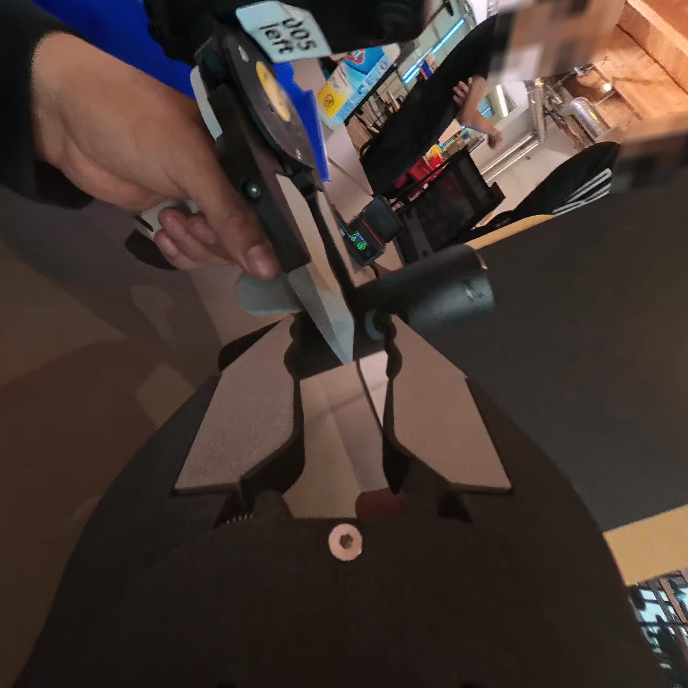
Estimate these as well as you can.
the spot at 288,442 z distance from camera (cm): 7.1
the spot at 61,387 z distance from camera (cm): 15.6
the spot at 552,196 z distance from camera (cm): 108.4
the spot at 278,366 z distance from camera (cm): 9.7
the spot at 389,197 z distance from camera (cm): 246.8
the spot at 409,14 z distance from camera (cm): 11.9
